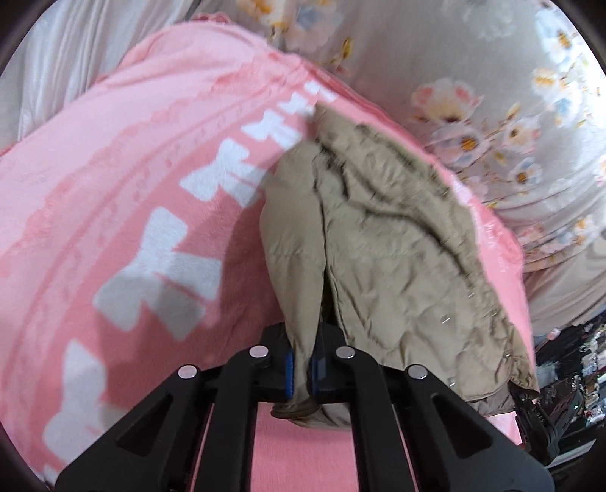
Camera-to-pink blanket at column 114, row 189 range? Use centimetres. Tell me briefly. Estimated at 17.9 centimeters.
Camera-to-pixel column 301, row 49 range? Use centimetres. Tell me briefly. Estimated at 49.6 centimeters.
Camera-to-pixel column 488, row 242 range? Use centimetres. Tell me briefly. Estimated at 62.6 centimeters.
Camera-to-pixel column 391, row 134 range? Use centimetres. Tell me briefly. Estimated at 58.6 centimeters.
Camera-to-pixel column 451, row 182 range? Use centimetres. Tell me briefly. Estimated at 66.8 centimeters.
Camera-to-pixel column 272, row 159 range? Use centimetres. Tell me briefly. Estimated at 31.4 centimeters.
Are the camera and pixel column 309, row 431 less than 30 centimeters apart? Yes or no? yes
